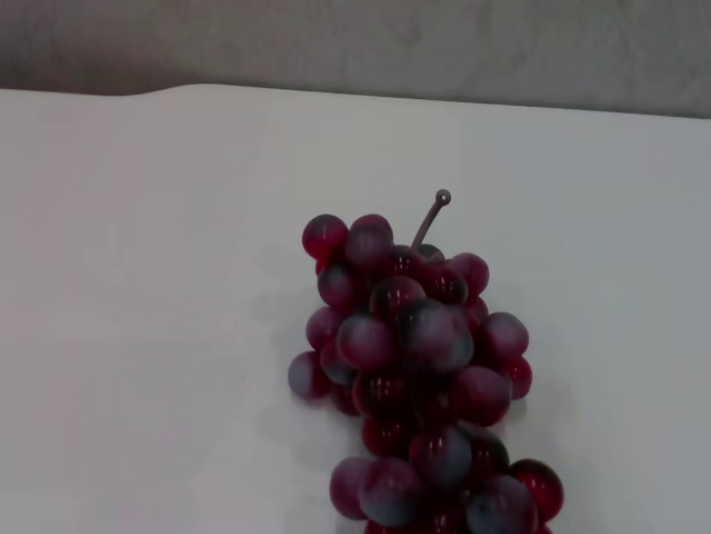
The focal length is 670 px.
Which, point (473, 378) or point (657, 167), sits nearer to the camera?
point (473, 378)

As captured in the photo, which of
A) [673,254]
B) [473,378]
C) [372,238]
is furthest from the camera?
[673,254]

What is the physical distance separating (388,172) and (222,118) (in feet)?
0.354

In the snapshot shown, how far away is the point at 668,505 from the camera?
249mm

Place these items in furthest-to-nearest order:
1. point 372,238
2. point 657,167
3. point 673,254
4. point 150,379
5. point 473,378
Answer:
point 657,167, point 673,254, point 150,379, point 372,238, point 473,378

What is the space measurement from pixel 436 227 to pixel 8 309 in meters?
0.204

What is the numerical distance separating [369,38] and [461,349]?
0.847 ft

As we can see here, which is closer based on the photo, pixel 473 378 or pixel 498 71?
pixel 473 378

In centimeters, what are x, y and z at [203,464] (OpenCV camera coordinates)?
(-5.8, 7.1, 24.6)

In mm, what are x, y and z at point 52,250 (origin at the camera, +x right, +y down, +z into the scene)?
(-145, -8, 317)

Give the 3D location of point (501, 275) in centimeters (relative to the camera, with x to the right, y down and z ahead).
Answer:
(6.8, 0.3, 33.0)

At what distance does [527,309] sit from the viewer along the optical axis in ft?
1.033

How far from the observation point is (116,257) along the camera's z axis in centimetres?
31.8

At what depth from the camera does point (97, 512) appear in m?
0.230

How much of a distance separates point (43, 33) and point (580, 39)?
1.070ft

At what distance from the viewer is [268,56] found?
423 mm

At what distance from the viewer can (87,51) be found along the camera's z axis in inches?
16.57

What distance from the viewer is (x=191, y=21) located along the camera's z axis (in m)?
0.407

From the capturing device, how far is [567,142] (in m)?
0.419

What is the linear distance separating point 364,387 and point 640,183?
250mm

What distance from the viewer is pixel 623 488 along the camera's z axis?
0.829 feet

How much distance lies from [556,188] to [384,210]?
0.103m
